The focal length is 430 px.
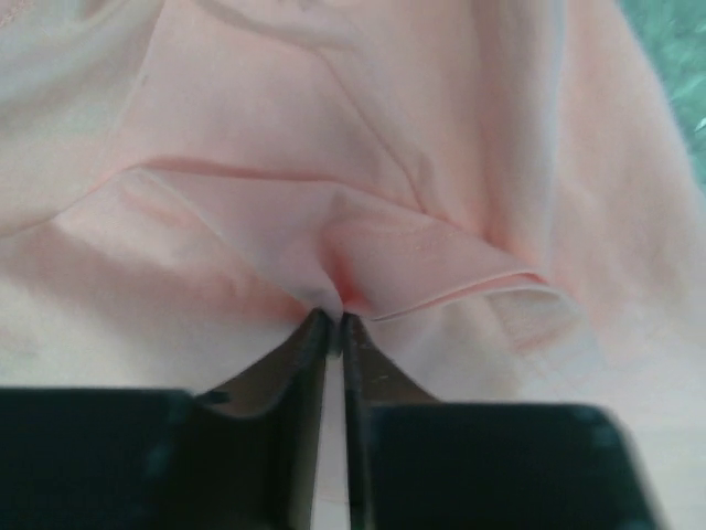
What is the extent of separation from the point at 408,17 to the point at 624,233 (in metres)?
0.12

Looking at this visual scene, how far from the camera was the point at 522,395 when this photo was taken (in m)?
0.19

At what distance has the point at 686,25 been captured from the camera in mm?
143

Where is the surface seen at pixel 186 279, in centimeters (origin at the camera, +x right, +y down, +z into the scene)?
(-5.4, 0.4, 14.2)

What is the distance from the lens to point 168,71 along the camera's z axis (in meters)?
0.12

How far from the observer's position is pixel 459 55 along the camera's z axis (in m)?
0.13

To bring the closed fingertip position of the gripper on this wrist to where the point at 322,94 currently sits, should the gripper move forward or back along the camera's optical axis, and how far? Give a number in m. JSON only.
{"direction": "back", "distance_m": 0.018}

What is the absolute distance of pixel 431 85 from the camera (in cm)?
13.6

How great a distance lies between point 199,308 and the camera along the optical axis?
14.6cm

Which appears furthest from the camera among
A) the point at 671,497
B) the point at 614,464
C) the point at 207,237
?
the point at 671,497

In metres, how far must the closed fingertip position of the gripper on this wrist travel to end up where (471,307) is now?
0.06

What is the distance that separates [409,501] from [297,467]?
59mm

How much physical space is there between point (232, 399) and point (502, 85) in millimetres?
122

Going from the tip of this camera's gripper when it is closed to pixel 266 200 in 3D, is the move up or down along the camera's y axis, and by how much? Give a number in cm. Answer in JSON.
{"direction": "up", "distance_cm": 3.9}

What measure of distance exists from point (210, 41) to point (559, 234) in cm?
13.7

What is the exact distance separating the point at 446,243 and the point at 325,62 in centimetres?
7.0

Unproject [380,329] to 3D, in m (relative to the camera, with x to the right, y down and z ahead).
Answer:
(0.011, 0.023, 0.160)

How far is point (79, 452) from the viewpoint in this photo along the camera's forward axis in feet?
0.10

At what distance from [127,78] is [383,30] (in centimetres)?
7.5

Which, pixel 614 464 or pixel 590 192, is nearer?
pixel 614 464

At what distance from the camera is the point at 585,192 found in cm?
15.9

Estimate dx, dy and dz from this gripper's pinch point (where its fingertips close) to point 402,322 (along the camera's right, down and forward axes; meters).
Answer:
(0.025, 0.003, 0.011)

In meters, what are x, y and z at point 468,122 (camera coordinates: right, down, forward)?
(0.038, -0.048, 0.141)

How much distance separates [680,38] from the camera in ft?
0.47

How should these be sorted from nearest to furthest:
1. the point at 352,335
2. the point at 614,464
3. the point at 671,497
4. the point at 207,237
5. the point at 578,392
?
the point at 614,464, the point at 352,335, the point at 207,237, the point at 578,392, the point at 671,497

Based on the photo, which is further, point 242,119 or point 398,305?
point 398,305
